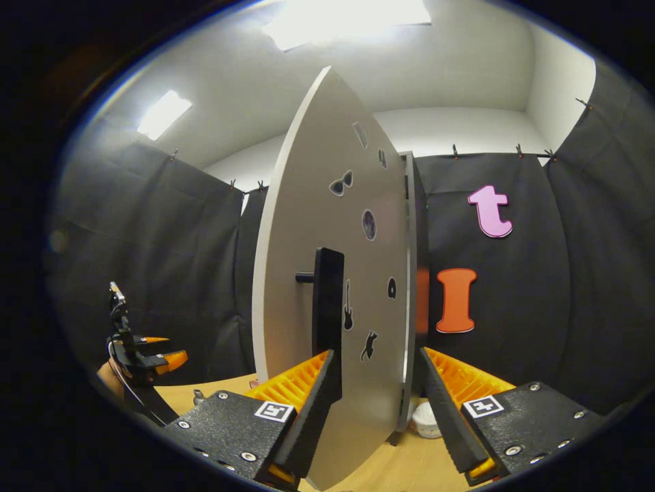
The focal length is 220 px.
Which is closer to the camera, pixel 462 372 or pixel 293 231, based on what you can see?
pixel 462 372

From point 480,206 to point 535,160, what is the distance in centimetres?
45.1

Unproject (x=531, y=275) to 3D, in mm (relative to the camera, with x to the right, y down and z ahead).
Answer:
(719, 120, 527)

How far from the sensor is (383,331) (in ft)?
0.938

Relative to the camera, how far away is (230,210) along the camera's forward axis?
3.798 feet

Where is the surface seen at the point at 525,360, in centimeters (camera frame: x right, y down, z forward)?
(67.3, 47.5, 43.4)

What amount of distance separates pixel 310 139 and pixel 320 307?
0.172 m

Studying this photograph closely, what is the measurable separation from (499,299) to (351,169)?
29.02 inches

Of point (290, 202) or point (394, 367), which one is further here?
point (394, 367)

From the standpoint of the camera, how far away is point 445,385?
77 millimetres

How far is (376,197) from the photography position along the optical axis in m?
0.312

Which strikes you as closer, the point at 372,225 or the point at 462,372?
the point at 462,372

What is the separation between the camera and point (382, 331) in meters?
0.283

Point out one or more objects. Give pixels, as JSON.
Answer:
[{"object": "cabinet door", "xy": [330, 273]}]

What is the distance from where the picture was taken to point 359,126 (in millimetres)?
294

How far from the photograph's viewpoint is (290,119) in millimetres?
1993

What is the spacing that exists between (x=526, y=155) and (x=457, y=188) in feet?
1.472

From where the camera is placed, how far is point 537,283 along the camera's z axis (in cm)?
50.2
